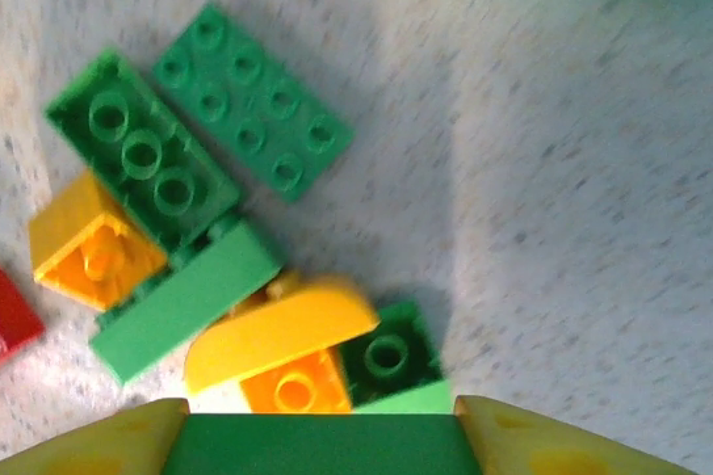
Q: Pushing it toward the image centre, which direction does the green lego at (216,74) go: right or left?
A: right
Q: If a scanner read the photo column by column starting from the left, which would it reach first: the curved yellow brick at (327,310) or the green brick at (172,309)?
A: the green brick
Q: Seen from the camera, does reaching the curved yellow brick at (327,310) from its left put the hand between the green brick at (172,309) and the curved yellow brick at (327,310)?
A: yes
